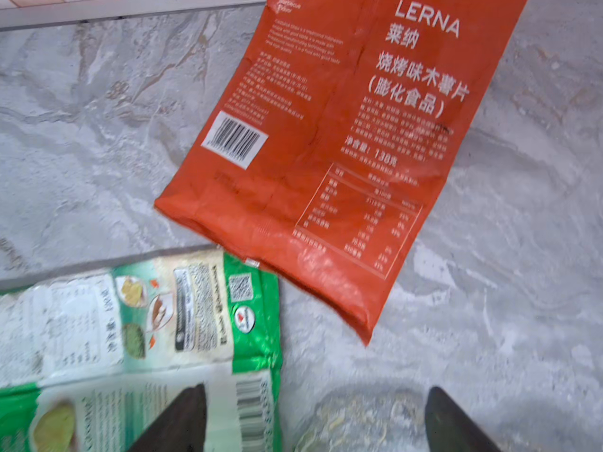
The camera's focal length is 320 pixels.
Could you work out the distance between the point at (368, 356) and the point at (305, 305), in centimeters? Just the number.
6.0
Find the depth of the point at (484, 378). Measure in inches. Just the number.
8.7
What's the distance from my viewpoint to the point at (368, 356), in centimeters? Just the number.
23.9
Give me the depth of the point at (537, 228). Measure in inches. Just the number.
8.8
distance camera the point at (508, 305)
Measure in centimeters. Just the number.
22.2
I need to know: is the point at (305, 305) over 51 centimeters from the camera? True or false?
false
